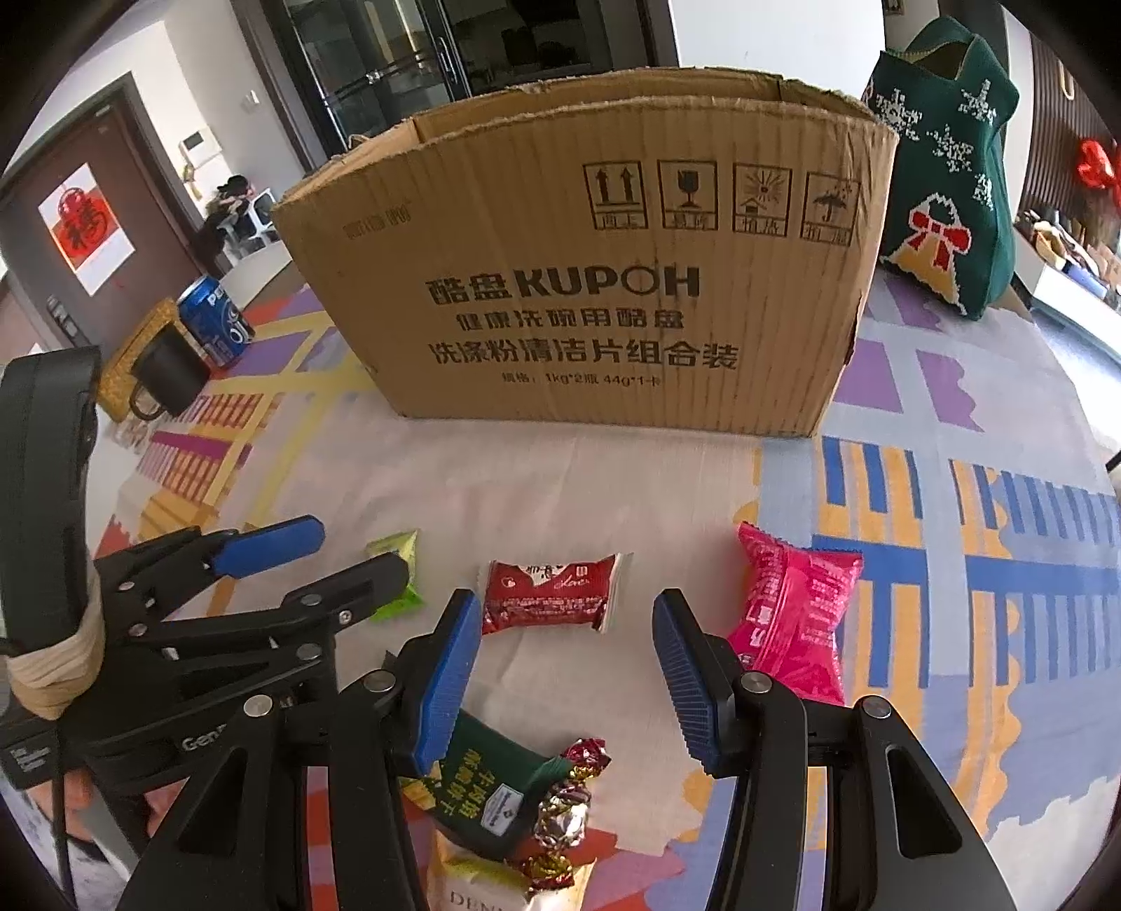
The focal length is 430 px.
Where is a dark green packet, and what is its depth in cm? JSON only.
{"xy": [491, 785], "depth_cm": 12.4}
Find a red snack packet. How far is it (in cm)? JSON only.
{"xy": [554, 586], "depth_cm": 15.6}
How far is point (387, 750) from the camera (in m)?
0.06
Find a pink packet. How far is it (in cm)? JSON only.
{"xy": [796, 617], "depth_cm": 12.0}
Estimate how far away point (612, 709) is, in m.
0.14
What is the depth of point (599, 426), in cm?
21.4
